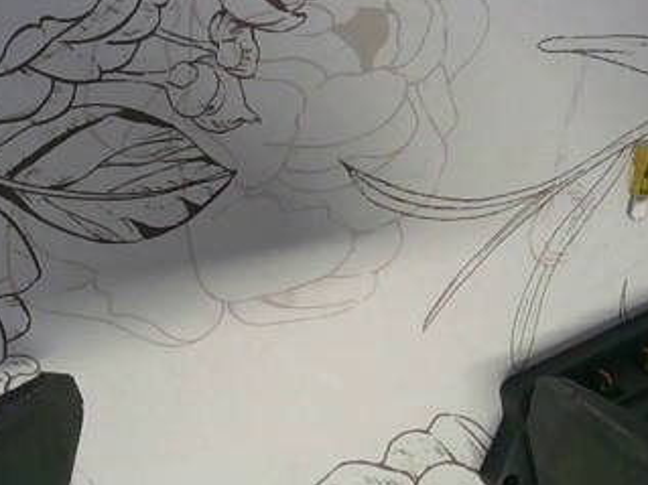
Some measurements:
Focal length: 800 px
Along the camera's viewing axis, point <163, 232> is 164 millimeters out.
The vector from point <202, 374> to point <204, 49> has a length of 69 millimeters.
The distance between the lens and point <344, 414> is 193 millimeters.
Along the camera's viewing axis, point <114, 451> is 172 millimeters out.
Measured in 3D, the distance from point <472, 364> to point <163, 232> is 89 millimeters.
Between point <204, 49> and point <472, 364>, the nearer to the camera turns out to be point <204, 49>.
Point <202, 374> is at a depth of 176 millimeters.
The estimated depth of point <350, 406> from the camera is 194 millimeters.
